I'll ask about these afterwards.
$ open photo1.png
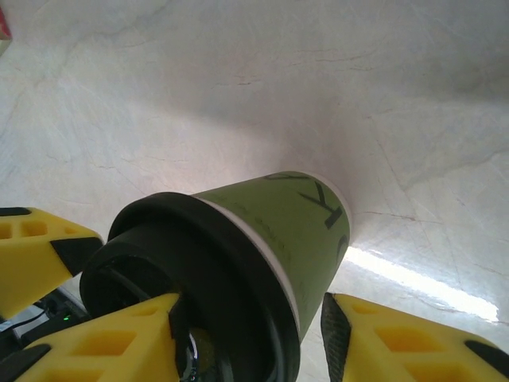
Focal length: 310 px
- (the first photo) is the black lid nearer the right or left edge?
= left
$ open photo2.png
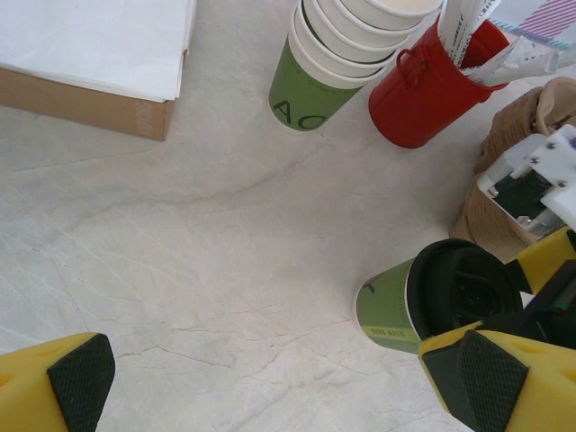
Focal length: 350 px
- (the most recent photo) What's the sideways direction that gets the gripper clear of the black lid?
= left
